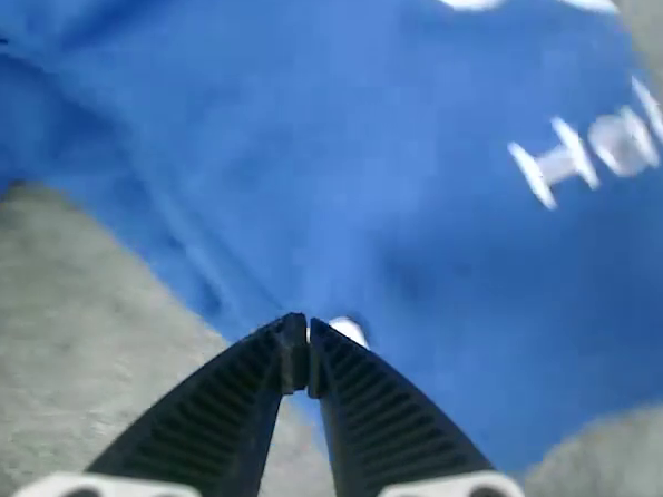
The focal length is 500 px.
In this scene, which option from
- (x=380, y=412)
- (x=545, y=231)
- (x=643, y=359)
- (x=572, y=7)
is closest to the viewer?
(x=380, y=412)

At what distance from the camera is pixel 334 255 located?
171mm

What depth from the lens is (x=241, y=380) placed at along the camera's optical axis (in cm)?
10.5

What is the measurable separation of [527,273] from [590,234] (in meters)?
0.024

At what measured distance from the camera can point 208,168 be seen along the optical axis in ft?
0.525

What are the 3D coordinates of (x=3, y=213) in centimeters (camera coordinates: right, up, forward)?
(-10.7, 1.1, 16.6)

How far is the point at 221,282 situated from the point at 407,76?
9.1 centimetres

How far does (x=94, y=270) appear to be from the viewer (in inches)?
6.85

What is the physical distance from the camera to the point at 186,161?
0.522 ft

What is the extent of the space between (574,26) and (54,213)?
17.0cm

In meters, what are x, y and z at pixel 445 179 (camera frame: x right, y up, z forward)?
(0.037, 0.022, 0.161)

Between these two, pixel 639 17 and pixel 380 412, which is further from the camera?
pixel 639 17

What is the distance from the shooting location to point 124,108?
15.3 cm

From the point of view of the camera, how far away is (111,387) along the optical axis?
0.193m

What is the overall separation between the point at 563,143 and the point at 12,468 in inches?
9.60

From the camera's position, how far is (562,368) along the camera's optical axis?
0.189 metres

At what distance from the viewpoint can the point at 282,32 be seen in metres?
0.144

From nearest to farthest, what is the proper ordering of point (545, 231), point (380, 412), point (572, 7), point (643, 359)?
point (380, 412) < point (572, 7) < point (545, 231) < point (643, 359)

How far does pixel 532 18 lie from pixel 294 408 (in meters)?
0.156

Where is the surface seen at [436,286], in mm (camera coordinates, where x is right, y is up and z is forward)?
(37, -13, 175)

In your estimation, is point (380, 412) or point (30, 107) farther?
point (30, 107)

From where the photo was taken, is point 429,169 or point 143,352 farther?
point 143,352

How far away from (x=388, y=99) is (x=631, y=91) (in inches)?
2.89
